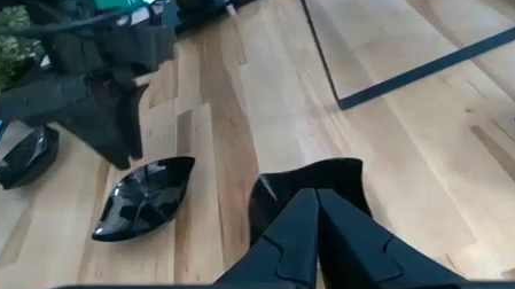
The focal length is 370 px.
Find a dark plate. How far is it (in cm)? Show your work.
Pixel: (148, 194)
Endpoints: (98, 222), (189, 177)
Apparent size = √((189 - 98)² + (222 - 177)²) = 102 px
Physical size ≈ 9.0 cm
Depth = focal length · physical size / apparent size = 370 · 9.0 / 102 = 32.6 cm
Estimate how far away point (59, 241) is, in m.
0.373
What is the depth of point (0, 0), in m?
0.262
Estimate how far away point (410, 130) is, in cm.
31.7
